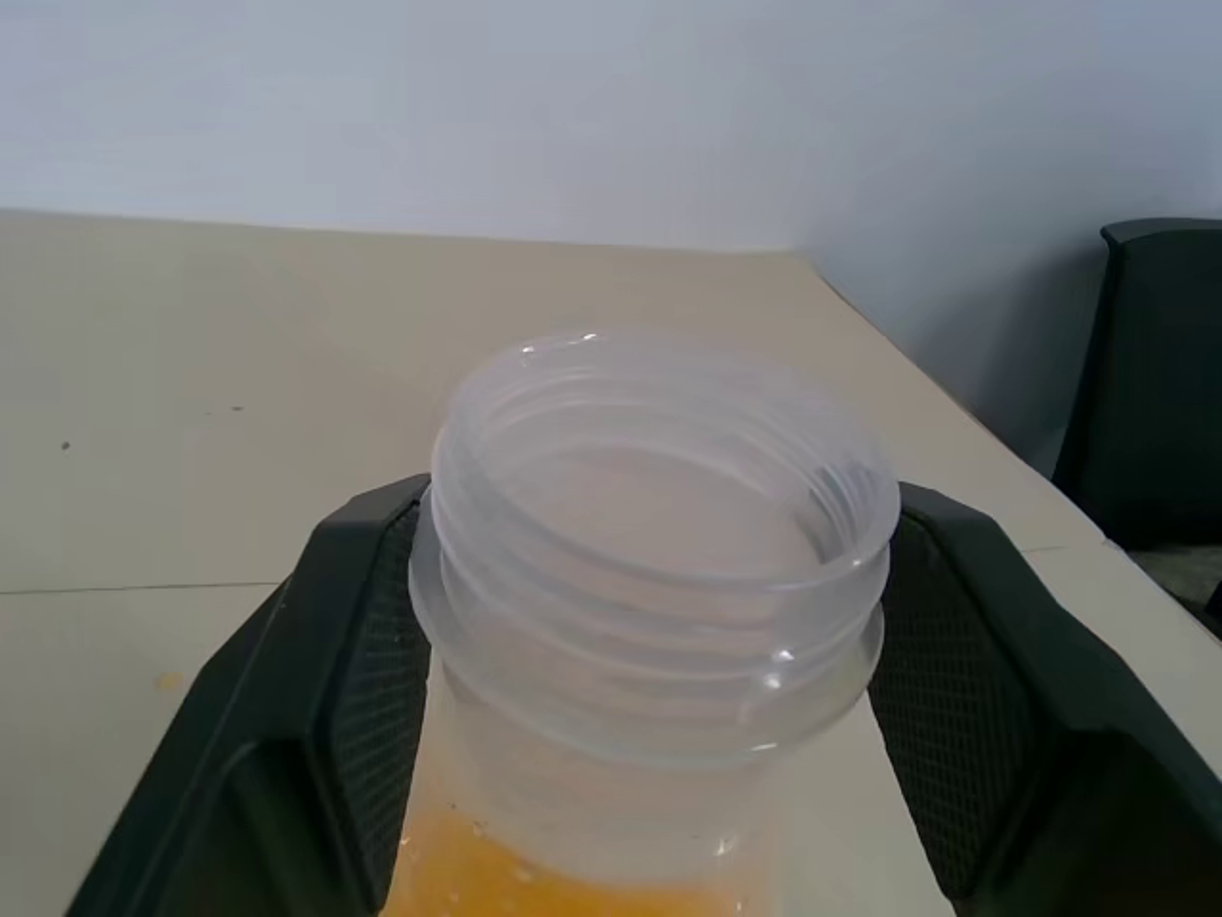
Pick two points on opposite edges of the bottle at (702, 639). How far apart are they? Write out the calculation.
Actual size ≈ 4.6 cm
Endpoints: (419, 618), (876, 652)
Apparent size = sqrt((876 - 419)^2 + (652 - 618)^2) = 458 px
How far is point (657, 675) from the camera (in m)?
0.067
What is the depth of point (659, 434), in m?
0.096
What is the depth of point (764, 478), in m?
0.092
